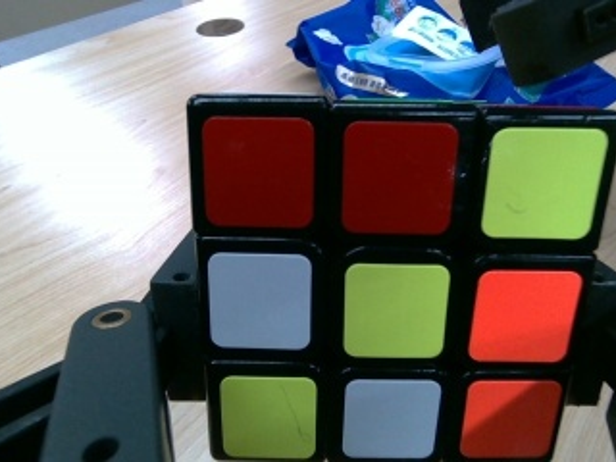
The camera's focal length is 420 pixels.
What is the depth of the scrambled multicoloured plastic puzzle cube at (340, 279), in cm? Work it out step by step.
Real span ≈ 6.4 cm
Opposite edges: (199, 276), (587, 285)
Span in pixels = √((587 − 199)² + (285 − 276)²) = 388 px
Distance = focal length × real span ÷ span in pixels = 420 × 6.4 ÷ 388 = 6.9 cm
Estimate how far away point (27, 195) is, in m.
0.25
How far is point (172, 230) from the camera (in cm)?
22.8
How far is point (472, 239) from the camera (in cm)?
6.6
